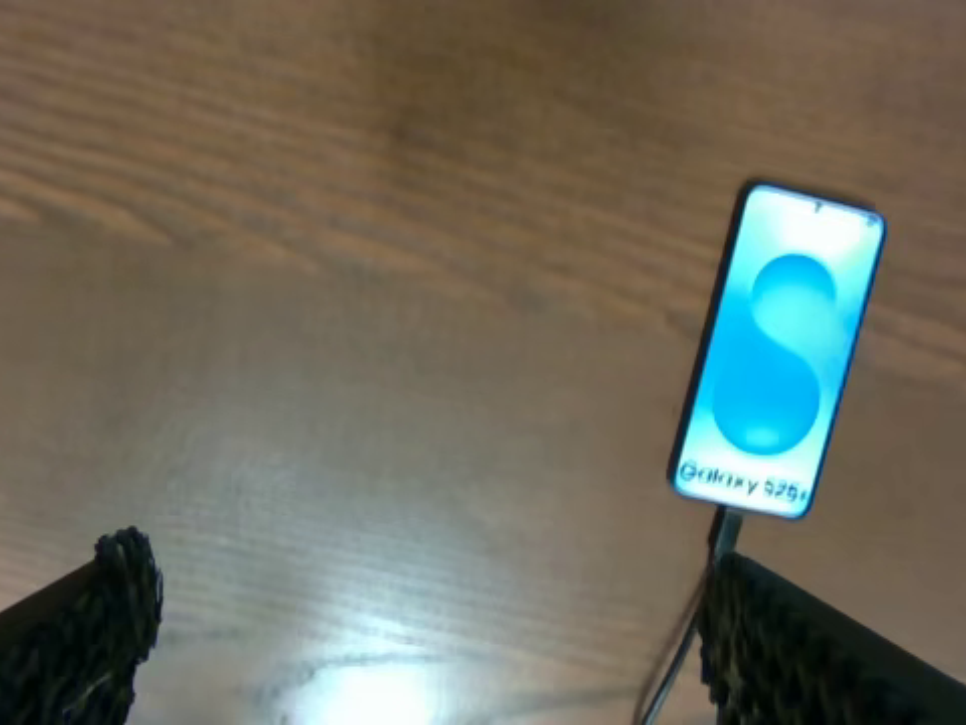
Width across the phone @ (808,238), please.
approx. 3.0 in
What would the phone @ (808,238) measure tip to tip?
approx. 6.2 in
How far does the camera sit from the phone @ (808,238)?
approx. 12.5 in
